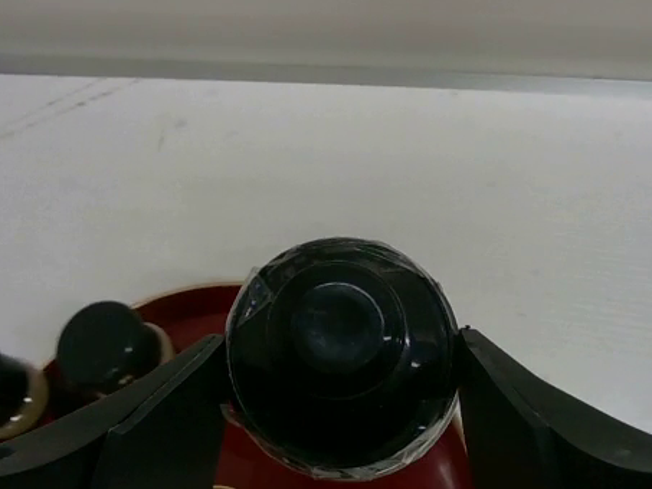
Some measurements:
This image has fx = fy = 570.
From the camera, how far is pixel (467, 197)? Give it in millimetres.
373

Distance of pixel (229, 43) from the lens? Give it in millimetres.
489

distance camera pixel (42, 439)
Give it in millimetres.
84

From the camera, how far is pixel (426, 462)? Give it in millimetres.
293

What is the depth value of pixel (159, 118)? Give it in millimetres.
471

